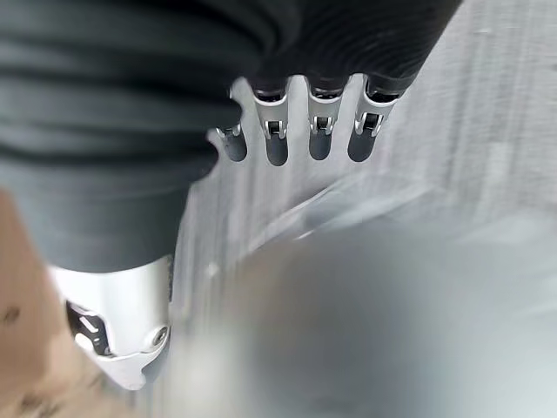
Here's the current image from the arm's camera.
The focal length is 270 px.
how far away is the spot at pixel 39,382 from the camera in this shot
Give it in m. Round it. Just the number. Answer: 0.71
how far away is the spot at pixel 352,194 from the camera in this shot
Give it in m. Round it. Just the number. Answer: 0.60
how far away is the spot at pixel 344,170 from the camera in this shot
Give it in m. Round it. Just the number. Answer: 0.60
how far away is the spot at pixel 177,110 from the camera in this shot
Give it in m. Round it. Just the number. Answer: 0.05
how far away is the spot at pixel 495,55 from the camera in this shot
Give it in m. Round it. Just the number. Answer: 0.52
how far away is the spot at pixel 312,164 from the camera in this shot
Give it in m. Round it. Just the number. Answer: 0.62
